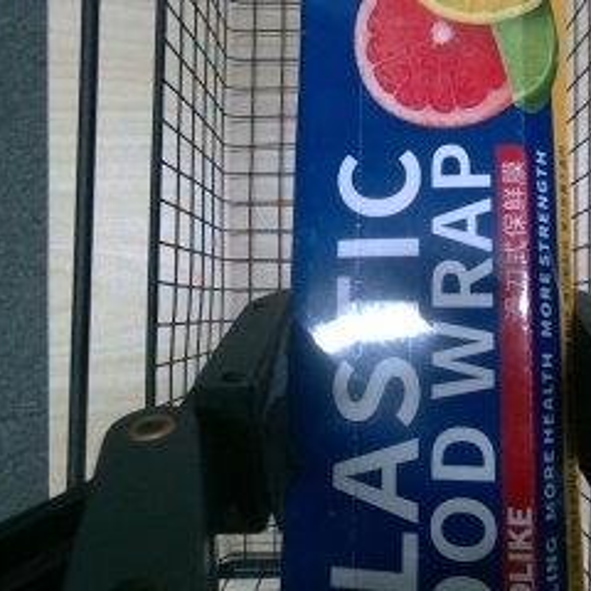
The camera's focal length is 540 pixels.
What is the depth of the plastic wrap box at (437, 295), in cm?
8.8
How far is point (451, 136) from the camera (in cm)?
8.8
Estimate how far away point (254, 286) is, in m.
0.236
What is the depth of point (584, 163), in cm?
24.0
